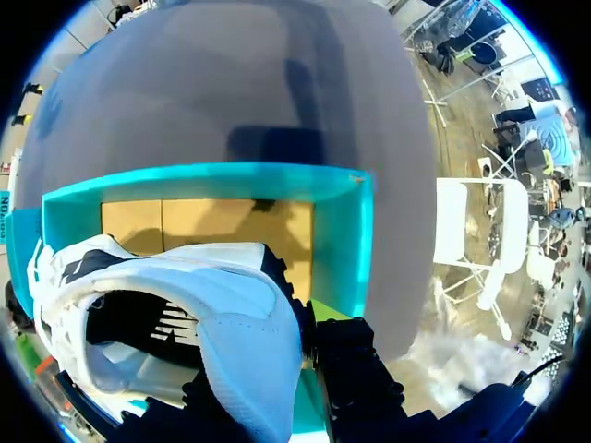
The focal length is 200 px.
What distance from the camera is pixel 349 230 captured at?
139mm

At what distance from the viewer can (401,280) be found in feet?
0.944

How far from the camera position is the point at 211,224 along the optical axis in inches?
9.37

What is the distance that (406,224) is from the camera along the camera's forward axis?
0.280 metres

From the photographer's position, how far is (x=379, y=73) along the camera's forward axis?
0.841 ft

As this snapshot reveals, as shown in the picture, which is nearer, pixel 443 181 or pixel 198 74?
pixel 198 74

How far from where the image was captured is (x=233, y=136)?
23.8 cm

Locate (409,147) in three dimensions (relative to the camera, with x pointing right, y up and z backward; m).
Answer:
(0.197, 0.134, -0.272)

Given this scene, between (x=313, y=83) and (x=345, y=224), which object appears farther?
(x=313, y=83)

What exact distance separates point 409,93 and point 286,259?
38.5cm

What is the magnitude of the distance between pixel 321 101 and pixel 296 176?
210 mm

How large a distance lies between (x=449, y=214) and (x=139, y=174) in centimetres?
102.2

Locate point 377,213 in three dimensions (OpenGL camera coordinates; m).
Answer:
(0.123, 0.018, -0.271)

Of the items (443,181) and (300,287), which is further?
(443,181)

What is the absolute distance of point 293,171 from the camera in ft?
0.374

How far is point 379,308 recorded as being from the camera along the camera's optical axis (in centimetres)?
28.7

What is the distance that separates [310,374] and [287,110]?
0.407m
